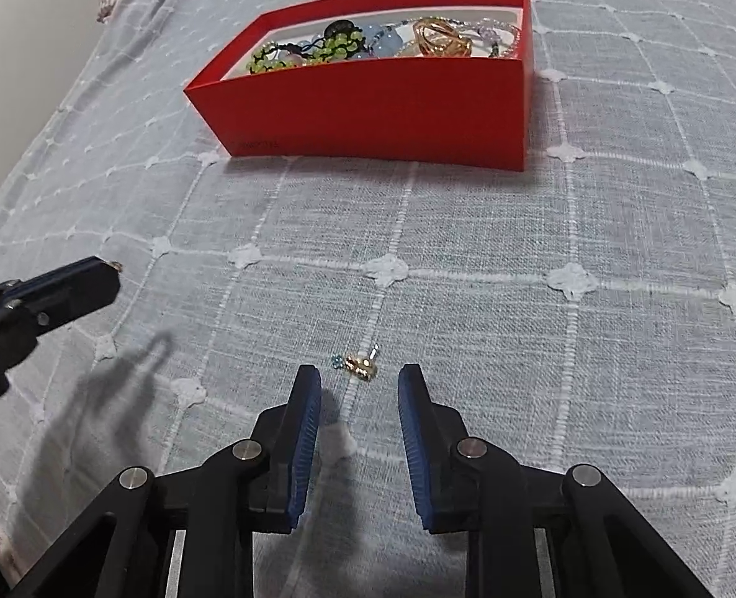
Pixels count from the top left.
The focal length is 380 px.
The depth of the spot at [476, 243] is 143 millimeters.
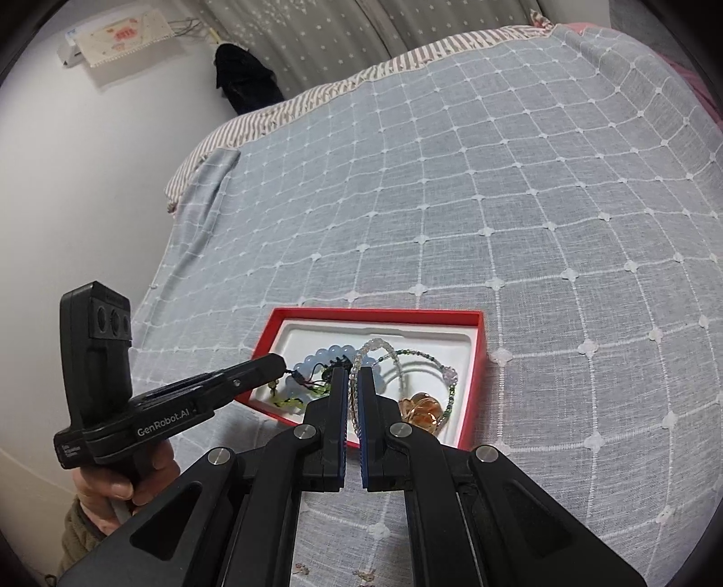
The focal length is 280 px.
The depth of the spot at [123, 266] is 1166 millimeters.
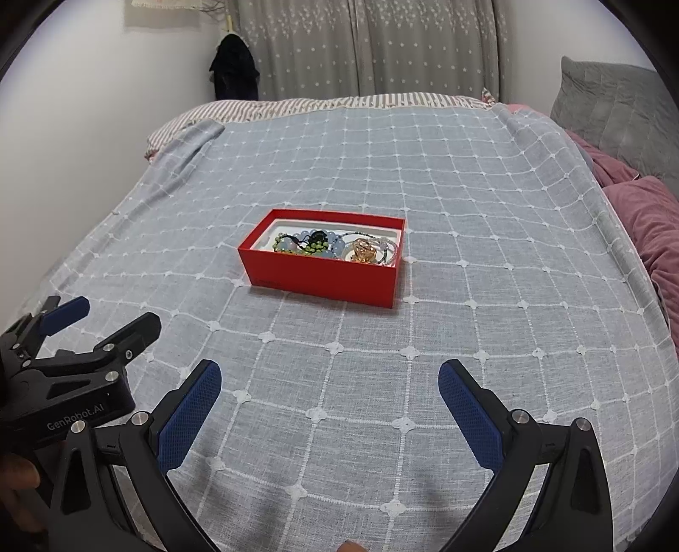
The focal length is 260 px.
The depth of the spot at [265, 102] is 832 millimeters.
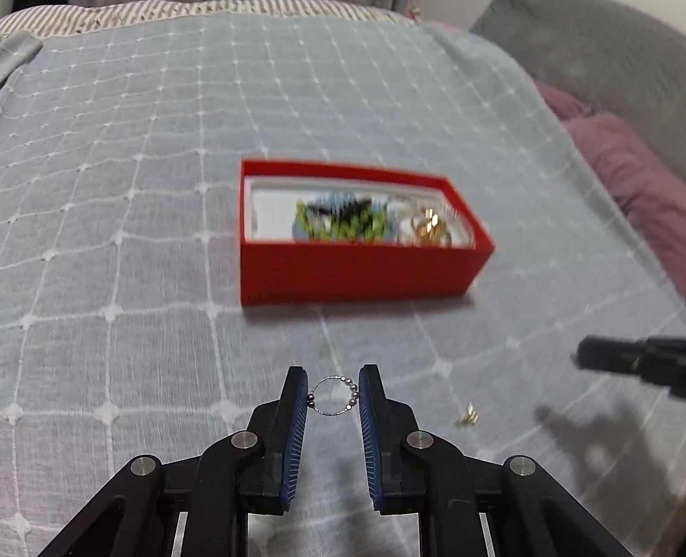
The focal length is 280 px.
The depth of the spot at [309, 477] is 147 millimeters.
